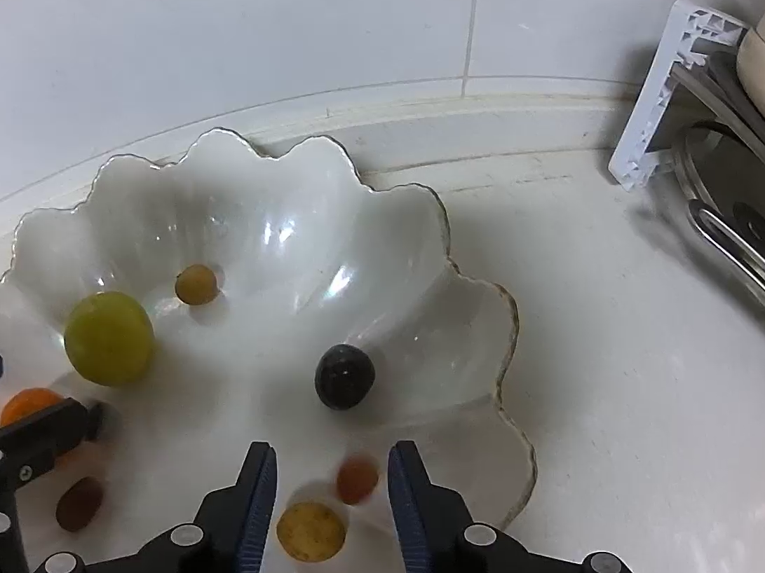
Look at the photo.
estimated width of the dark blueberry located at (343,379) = 1.0 inches
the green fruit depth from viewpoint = 7.4 inches
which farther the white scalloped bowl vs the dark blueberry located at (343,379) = The white scalloped bowl
